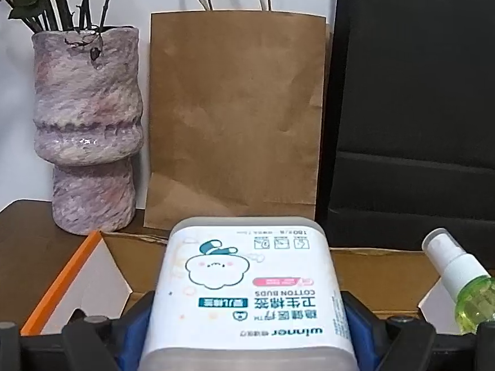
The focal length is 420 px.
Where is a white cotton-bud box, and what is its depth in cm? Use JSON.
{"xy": [245, 299], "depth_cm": 12.3}
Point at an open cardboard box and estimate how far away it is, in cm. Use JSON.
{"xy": [377, 264], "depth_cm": 36.2}
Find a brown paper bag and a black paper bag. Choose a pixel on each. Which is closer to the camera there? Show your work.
Brown paper bag: pixel (233, 118), depth ≈ 47.3 cm
Black paper bag: pixel (438, 113), depth ≈ 41.4 cm
Compare the depths: 41.4 < 47.3
Answer: black paper bag
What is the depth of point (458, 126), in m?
0.42
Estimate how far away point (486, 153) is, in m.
0.42
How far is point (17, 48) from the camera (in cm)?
51.4
